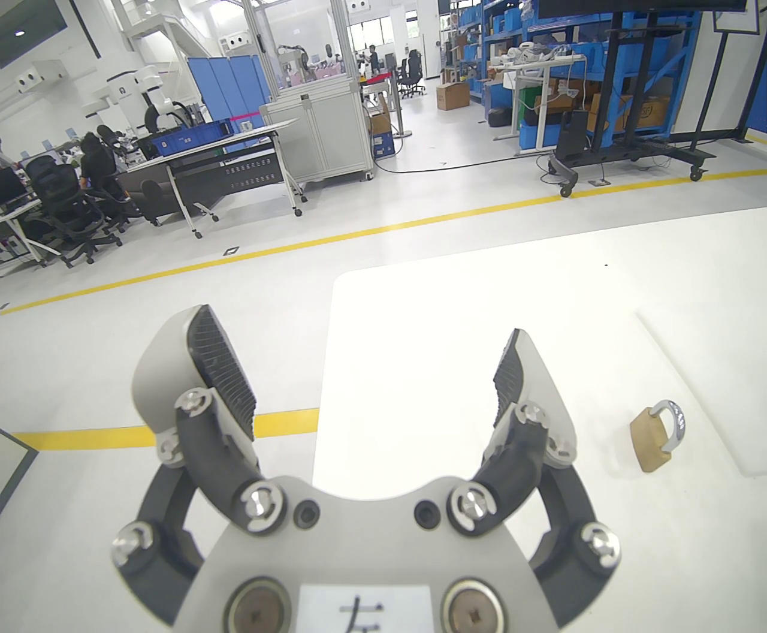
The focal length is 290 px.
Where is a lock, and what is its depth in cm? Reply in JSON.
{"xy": [654, 441], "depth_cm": 21.5}
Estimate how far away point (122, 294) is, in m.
2.270
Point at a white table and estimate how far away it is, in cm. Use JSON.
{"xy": [478, 312], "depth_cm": 38.3}
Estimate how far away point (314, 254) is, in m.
2.105
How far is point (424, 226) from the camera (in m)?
2.117
